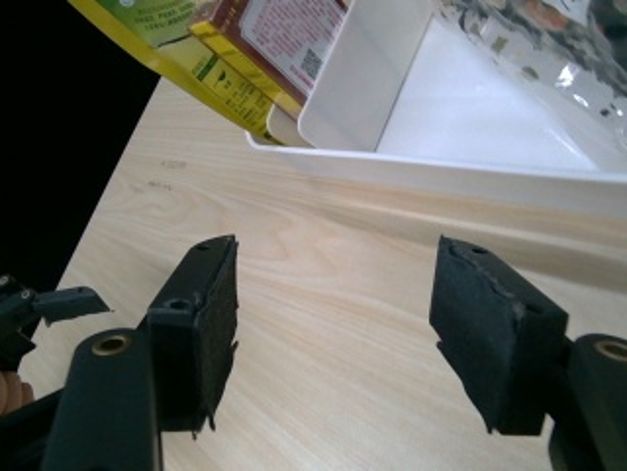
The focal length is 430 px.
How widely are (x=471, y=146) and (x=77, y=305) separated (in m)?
0.253

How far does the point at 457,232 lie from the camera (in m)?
0.210

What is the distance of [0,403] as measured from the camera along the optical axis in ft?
0.848

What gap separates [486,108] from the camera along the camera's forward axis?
0.729 ft

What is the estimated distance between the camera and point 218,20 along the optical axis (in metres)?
0.177

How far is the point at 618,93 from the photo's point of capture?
14.9 cm

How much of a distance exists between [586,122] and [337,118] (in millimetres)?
113

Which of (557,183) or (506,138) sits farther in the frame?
(506,138)

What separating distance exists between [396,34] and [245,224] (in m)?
0.161

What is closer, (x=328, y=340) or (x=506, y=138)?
(x=506, y=138)

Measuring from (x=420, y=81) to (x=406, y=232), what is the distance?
3.81 inches

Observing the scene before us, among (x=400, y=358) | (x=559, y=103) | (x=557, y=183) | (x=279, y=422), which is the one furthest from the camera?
(x=279, y=422)

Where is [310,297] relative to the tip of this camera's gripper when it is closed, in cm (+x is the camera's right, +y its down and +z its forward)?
(-0.5, 3.0, 13.8)

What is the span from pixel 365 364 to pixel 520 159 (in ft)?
0.400

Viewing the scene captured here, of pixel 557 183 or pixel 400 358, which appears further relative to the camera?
pixel 400 358

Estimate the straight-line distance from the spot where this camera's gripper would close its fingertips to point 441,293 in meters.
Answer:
0.030

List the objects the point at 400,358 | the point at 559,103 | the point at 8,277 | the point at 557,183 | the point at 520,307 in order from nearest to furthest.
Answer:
the point at 520,307 < the point at 557,183 < the point at 559,103 < the point at 400,358 < the point at 8,277

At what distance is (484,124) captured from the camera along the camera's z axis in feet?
0.723

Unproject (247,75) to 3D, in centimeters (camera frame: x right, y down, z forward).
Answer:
(-3.3, -7.9, 21.0)

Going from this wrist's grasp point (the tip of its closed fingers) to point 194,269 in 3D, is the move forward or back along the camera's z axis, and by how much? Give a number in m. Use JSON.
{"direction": "back", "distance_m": 0.030}

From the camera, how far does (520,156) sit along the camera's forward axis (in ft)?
0.664

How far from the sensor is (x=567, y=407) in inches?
2.71

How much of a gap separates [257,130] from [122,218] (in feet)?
0.945

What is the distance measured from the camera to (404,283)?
0.711 ft

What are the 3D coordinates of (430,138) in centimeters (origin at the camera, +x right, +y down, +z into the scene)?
(6.4, -5.4, 23.8)

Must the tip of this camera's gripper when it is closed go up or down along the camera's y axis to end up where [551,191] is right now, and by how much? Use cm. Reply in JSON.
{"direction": "up", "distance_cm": 2.2}

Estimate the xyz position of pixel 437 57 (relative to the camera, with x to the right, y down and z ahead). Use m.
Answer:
(0.074, -0.105, 0.255)
